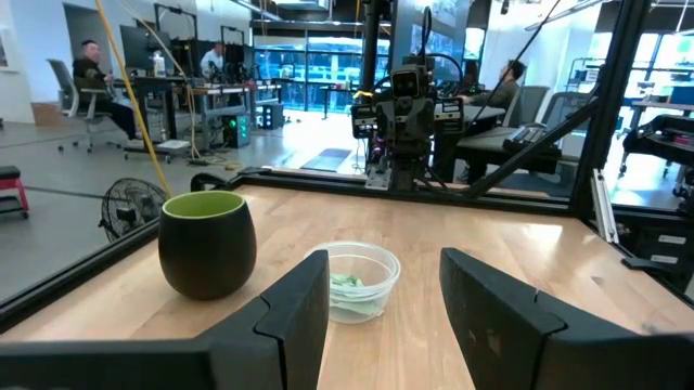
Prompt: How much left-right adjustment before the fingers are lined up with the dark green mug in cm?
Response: The arm's lateral step to align the jaws with the dark green mug is 15.5 centimetres to the left.

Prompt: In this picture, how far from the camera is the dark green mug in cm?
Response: The depth of the dark green mug is 35.1 centimetres.

